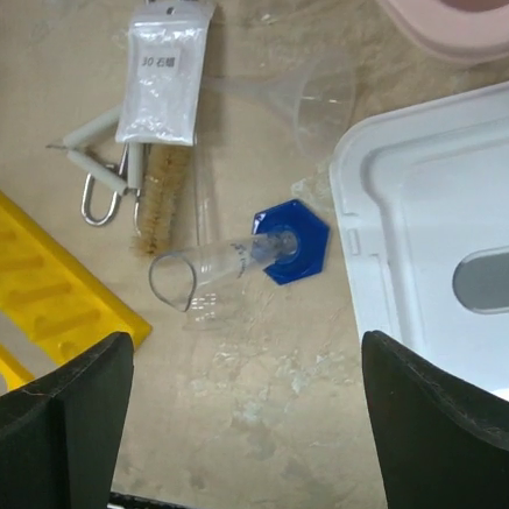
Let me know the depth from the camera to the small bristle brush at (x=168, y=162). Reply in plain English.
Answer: Looks like 35 cm.
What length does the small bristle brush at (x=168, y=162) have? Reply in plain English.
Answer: Approximately 8 cm.
